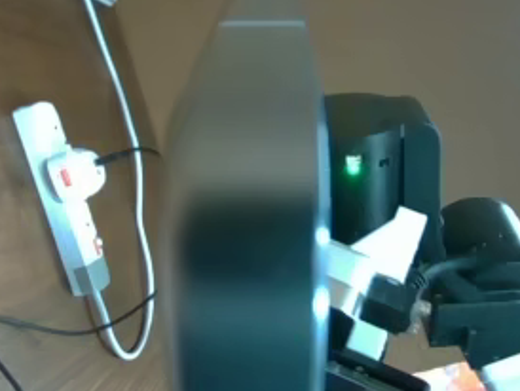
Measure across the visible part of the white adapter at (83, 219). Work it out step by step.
Actual size ≈ 20.2 cm
Endpoints: (45, 104), (105, 285)
Apparent size = √((105 - 45)² + (285 - 104)²) = 191 px
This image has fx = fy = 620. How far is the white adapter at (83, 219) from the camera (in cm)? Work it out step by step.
Depth = focal length × actual size / apparent size = 620 × 20.2 / 191 = 65.6 cm
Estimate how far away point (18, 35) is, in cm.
66.4
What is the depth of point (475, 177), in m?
0.99
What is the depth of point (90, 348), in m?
0.66
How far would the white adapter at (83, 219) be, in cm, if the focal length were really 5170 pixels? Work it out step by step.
Depth = focal length × actual size / apparent size = 5170 × 20.2 / 191 = 546.8 cm
